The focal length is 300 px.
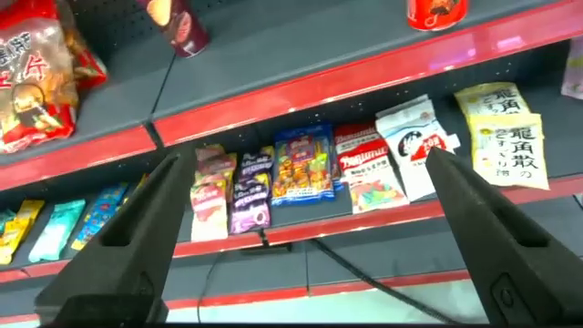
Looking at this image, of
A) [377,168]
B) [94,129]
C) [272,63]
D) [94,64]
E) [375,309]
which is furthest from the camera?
[375,309]

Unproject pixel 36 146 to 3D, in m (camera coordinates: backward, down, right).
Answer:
(-0.531, -0.047, -0.449)

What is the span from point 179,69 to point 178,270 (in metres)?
0.962

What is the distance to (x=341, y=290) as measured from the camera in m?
1.041

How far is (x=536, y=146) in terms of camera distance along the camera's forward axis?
63.2 centimetres

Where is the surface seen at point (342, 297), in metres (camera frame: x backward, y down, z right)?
(-1.058, 0.435, 0.175)

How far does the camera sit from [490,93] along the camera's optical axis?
741mm

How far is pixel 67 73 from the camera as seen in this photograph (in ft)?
1.759

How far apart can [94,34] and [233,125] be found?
18.78 inches

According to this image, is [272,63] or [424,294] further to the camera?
[424,294]

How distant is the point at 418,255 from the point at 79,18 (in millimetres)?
1102

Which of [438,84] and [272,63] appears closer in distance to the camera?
[272,63]

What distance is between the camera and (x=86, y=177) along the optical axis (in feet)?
3.577

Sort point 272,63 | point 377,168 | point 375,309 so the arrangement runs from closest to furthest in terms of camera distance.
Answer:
point 272,63 → point 377,168 → point 375,309

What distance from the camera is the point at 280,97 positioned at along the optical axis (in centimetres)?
39.3

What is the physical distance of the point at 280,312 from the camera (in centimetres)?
109.7

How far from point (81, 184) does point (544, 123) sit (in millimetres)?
1425

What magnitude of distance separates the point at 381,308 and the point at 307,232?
0.474 metres

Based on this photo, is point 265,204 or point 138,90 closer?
point 138,90

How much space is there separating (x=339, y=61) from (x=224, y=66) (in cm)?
18.5

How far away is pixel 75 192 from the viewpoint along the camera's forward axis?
3.692 feet

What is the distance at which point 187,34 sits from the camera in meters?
0.493

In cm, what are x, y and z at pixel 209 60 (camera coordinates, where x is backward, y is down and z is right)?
(-48.7, -18.1, -13.4)
